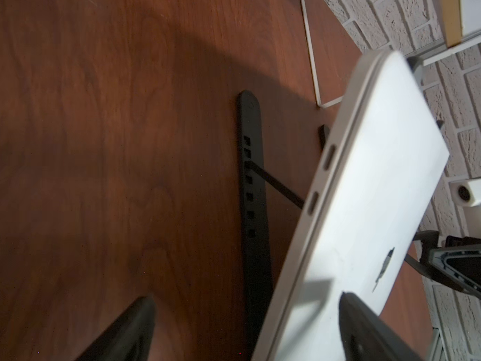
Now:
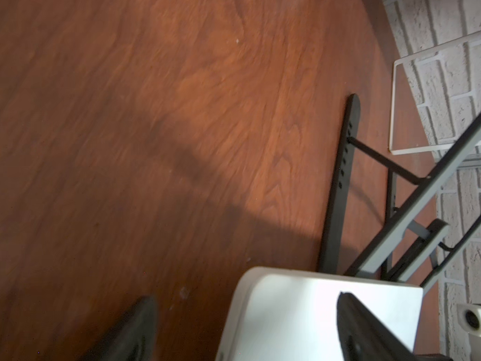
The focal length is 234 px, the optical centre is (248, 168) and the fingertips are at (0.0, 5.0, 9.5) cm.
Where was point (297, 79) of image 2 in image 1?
[137, 120]
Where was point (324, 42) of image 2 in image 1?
[174, 32]
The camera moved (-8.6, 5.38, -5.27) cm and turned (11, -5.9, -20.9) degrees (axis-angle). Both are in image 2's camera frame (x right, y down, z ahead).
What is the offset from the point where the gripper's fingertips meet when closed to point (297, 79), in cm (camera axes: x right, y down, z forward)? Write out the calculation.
In image 1: (137, 120)
Lens distortion: small
Without the rotation = (137, 120) rotated by (-11, 5.9, 20.9) degrees = (183, 136)
Disparity in x = 183 - 297 = -114 px
Pixels from centre = 183 - 248 = -65 px
Depth = (focal length × move right - pixels from centre × move ahead) / disparity = (234 × (-8.6) - (-65) × (-5.27)) / (-114) = (-2012.4 - 342.55) / (-114) = -2354.95 / (-114) = 20.7 cm
Right of the camera ≈ 4.3 cm
Down from the camera ≈ -7.3 cm
From the fingertips = (right, down, depth) - fingertips = (4.3, -7.3, 20.7) - (0.0, 5.0, 9.5) = (4.3, -12.3, 11.2) cm
Between the fingers? no
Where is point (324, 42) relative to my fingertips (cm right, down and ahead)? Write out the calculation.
In image 1: (174, 32)
Lens distortion: small
Without the rotation = (174, 32) rotated by (-11, 5.9, 20.9) degrees = (244, 76)
Disparity in x = 244 - 324 = -80 px
Pixels from centre = 244 - 248 = -4 px
Depth = (focal length × move right - pixels from centre × move ahead) / disparity = (234 × (-8.6) - (-4) × (-5.27)) / (-80) = (-2012.4 - 21.08) / (-80) = -2033.48 / (-80) = 25.4 cm
Right of the camera ≈ 8.3 cm
Down from the camera ≈ -12.8 cm
From the fingertips = (right, down, depth) - fingertips = (8.3, -12.8, 25.4) - (0.0, 5.0, 9.5) = (8.3, -17.8, 15.9) cm
Between the fingers? no
